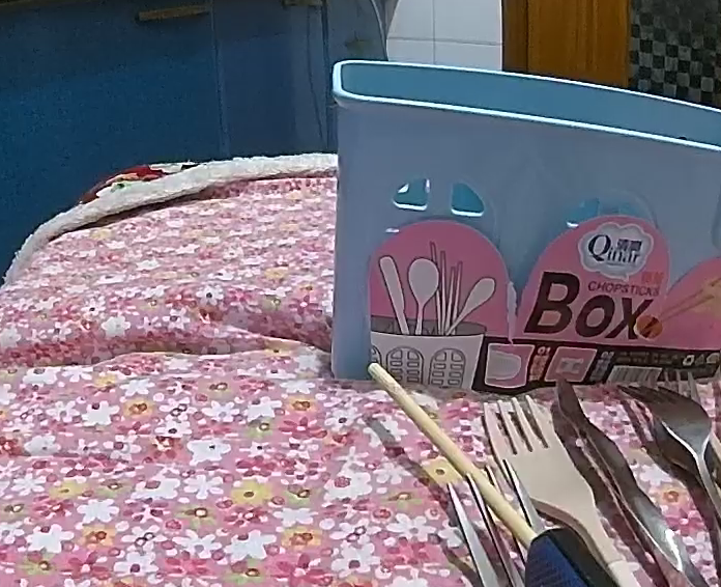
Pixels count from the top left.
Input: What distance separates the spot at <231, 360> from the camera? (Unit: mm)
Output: 295 millimeters
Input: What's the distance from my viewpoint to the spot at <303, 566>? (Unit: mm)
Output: 162 millimeters
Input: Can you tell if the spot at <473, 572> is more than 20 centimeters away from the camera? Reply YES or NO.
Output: NO
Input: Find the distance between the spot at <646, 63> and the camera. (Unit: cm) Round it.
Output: 132 centimeters
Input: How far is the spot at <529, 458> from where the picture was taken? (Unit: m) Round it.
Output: 0.20 meters
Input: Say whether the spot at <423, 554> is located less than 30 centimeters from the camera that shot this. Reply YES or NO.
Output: YES
